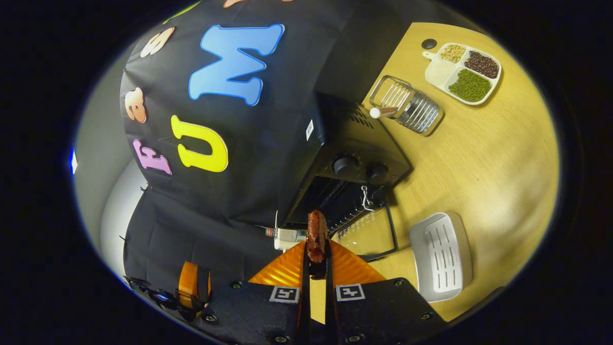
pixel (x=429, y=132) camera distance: 21.4 centimeters
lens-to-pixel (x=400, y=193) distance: 28.0 centimeters
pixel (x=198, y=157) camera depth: 64.1 centimeters
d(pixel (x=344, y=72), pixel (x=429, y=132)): 31.1 centimeters
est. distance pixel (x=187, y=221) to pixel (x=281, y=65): 114.2 centimeters
